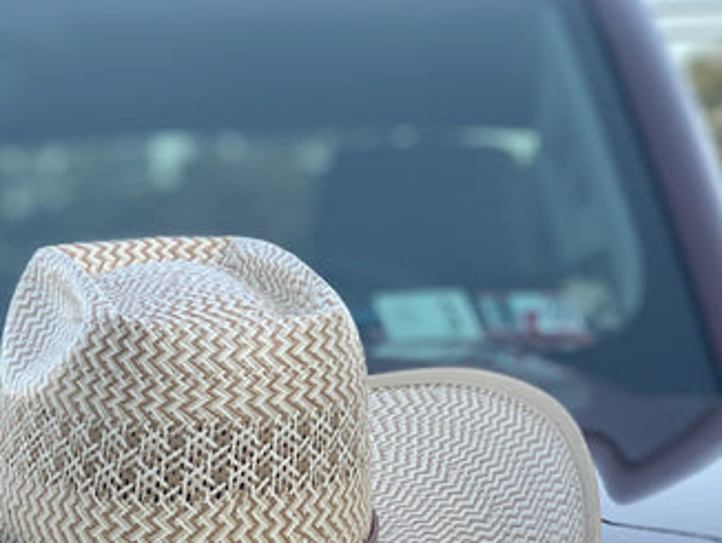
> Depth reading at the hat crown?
roughly 4.3 feet
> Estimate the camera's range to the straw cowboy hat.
roughly 4.3 feet
